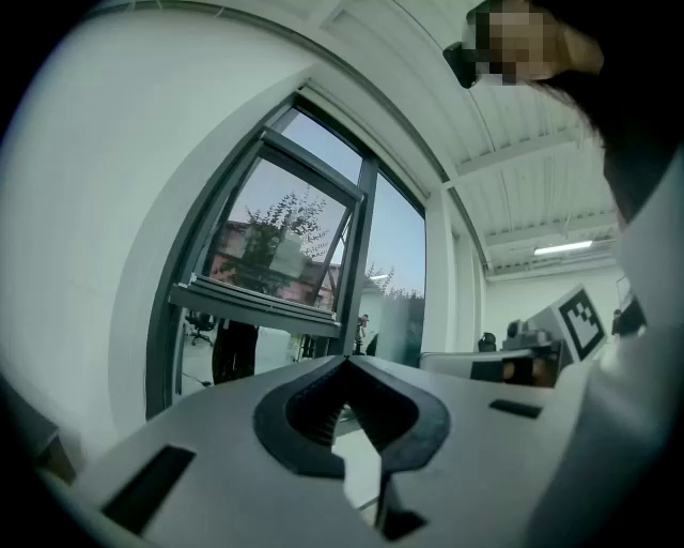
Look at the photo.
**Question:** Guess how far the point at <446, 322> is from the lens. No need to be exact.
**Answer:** 1.1 metres

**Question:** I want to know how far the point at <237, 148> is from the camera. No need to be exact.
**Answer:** 0.5 metres

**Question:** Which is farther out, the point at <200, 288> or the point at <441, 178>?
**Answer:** the point at <441, 178>

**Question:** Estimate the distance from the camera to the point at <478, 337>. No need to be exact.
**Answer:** 2.1 metres

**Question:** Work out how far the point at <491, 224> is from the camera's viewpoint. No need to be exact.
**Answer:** 2.0 metres

